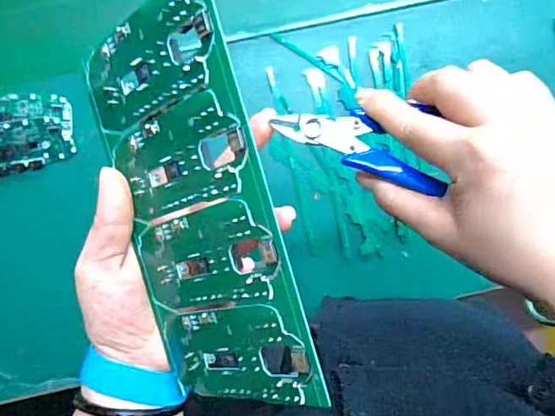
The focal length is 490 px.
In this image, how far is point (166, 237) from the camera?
0.252 metres

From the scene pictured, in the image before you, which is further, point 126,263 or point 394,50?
point 394,50

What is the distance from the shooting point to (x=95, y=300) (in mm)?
257

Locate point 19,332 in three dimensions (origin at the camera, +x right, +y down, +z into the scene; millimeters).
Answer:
(-260, 127, 505)

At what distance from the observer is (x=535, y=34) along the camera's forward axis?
48.9 cm

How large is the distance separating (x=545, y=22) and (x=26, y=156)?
0.526m

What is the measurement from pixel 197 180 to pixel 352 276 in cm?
30.9

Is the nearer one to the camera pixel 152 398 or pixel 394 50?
pixel 152 398

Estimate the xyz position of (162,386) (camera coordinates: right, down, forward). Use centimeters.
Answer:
(-6.6, 10.3, 28.1)

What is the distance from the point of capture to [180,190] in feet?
0.778

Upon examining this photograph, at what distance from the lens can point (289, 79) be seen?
0.489 m

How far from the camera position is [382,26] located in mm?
492

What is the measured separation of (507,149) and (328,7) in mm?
327

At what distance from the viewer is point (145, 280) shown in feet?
0.886

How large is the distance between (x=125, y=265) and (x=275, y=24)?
322 mm

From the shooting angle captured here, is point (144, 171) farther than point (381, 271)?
No

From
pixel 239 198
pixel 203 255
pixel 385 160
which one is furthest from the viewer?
pixel 385 160

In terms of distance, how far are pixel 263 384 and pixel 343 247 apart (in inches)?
11.44

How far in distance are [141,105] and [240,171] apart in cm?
7.2

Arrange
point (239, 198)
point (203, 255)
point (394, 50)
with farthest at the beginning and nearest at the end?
point (394, 50)
point (203, 255)
point (239, 198)

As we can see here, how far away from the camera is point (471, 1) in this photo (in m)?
0.492

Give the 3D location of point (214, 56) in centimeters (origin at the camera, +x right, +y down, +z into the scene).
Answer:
(-2.6, -6.2, 20.7)

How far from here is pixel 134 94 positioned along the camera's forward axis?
0.812ft
